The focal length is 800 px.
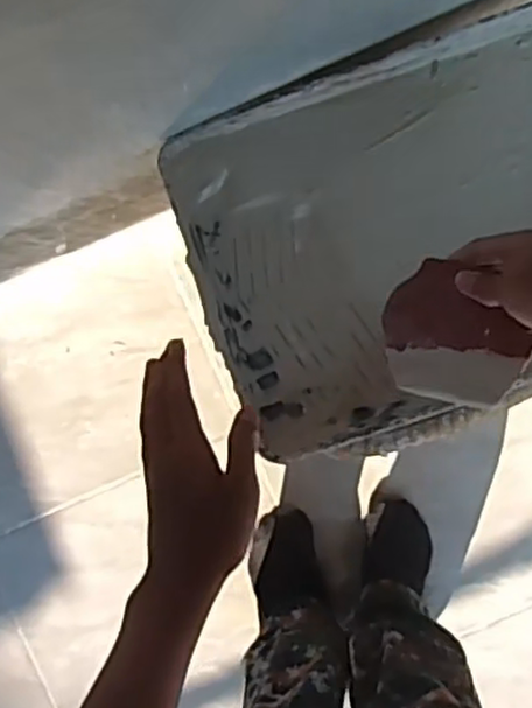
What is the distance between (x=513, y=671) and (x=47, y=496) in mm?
709

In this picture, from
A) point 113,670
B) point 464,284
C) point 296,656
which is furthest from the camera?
point 296,656

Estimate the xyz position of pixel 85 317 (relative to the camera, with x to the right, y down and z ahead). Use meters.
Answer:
(-0.248, -0.052, 1.125)

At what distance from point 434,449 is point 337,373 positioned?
19.70 inches

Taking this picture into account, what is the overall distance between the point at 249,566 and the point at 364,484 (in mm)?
198

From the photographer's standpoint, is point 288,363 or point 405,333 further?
point 288,363

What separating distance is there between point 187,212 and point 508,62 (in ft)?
0.951

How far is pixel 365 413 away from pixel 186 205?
0.225 meters

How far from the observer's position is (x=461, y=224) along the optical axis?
635 millimetres

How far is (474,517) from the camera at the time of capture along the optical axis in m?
1.110

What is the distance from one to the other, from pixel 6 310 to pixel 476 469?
2.230 ft

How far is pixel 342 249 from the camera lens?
2.136 ft

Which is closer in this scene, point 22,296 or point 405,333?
point 405,333

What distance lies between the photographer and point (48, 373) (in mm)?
1131

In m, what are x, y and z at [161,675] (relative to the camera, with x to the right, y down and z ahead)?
(-0.058, 0.180, 0.466)

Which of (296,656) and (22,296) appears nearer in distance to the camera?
(296,656)

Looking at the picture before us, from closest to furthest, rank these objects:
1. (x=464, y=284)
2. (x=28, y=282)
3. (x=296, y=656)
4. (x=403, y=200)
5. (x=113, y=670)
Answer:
(x=113, y=670) < (x=464, y=284) < (x=403, y=200) < (x=296, y=656) < (x=28, y=282)

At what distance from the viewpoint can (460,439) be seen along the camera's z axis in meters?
1.102

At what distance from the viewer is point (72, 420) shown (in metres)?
1.147

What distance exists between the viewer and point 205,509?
1.659 feet

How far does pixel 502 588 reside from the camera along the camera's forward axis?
44.86 inches

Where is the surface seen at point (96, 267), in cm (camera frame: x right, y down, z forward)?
(-23.1, -11.9, 110.6)

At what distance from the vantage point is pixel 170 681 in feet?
1.529
